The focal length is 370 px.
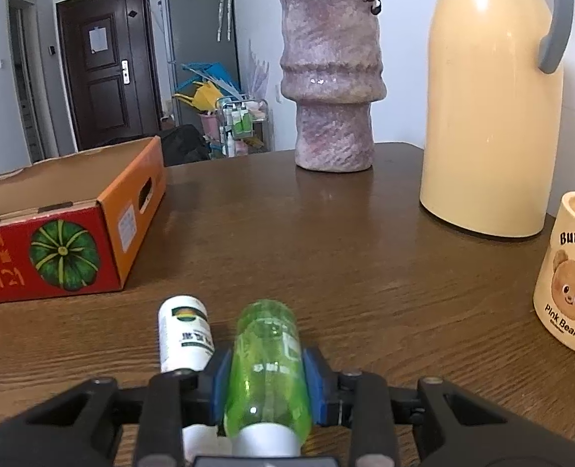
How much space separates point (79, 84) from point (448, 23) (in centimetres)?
486.6

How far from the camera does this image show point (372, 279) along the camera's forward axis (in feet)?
0.866

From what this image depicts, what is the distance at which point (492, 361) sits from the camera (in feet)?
0.601

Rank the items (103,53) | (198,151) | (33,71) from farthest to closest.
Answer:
1. (103,53)
2. (33,71)
3. (198,151)

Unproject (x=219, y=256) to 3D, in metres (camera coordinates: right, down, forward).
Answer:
(-0.056, 0.019, 0.303)

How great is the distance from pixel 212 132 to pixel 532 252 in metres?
2.589

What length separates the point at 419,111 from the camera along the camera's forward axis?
2.356 feet

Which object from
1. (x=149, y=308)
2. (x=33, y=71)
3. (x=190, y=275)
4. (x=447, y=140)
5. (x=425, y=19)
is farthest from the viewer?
(x=33, y=71)

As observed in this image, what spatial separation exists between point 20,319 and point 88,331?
0.241ft

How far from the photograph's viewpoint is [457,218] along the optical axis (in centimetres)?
32.7

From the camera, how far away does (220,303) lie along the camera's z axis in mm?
246

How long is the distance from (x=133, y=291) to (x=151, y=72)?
4.687m

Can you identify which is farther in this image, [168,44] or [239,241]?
[168,44]

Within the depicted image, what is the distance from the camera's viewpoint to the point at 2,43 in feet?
7.265

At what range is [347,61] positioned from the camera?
406mm

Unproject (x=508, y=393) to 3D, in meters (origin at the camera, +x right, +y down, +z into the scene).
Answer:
(0.121, 0.083, 0.161)

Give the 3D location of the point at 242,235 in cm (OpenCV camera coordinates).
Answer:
(-4.0, 0.1, 33.4)

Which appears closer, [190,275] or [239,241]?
[190,275]

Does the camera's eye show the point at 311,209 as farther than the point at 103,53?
No

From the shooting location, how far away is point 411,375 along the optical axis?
0.181m

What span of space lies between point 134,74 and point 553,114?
478.5 centimetres

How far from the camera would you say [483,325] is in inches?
8.32

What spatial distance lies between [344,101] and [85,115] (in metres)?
4.704
